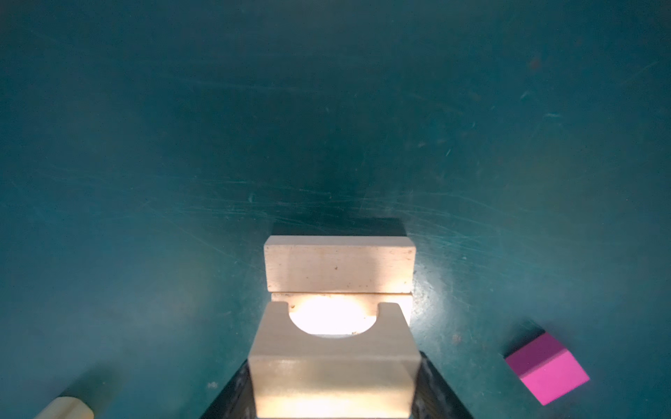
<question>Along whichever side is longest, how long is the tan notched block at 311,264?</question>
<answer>Maybe 73 mm.</answer>
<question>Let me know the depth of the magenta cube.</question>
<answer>136 mm.</answer>
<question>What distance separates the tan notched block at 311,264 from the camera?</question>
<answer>The camera is 117 mm from the tan notched block at 311,264.</answer>
